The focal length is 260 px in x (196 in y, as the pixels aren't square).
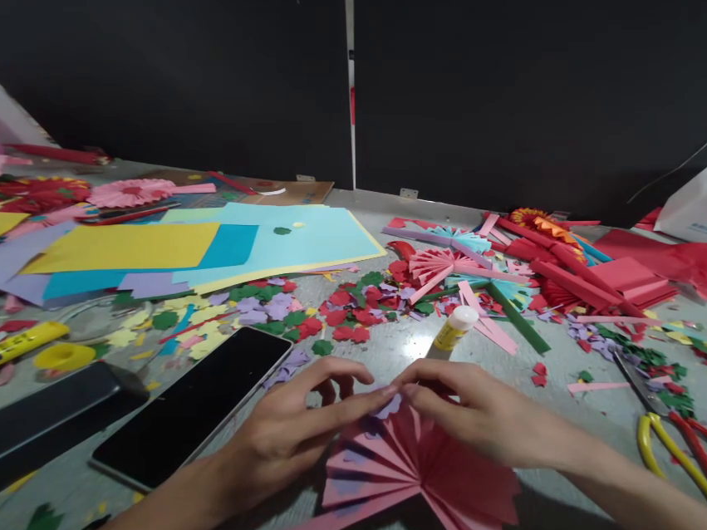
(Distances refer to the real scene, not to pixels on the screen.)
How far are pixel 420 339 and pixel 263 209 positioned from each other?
47.7 centimetres

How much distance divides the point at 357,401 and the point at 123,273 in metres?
0.437

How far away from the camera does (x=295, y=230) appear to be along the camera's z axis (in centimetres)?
54.2

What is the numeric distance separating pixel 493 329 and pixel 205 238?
52.7 centimetres

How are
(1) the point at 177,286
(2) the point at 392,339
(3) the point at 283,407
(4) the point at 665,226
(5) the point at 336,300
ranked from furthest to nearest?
(4) the point at 665,226, (1) the point at 177,286, (5) the point at 336,300, (2) the point at 392,339, (3) the point at 283,407

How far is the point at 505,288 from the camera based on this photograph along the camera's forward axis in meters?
0.398

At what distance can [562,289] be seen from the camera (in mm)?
380

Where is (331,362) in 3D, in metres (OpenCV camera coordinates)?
(-0.015, 0.104, 0.228)

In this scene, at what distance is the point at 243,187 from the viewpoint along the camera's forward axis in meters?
0.690

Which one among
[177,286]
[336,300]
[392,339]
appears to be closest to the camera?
[392,339]

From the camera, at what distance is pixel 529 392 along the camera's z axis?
0.962 feet

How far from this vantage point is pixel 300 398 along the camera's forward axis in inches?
8.76

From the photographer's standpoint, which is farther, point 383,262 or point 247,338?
point 247,338

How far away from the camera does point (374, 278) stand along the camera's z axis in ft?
1.437

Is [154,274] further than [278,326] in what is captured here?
Yes

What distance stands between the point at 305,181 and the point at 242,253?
0.365 m

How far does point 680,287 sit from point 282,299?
75.6 cm

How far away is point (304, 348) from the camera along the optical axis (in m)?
0.358

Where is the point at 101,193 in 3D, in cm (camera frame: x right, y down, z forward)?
(-51.6, -20.5, 67.4)

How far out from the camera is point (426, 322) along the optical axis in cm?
37.9

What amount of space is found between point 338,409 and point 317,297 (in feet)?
0.772

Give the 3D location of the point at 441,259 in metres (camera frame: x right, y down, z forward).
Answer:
(0.155, -0.012, 0.436)

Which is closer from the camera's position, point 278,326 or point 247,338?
point 278,326
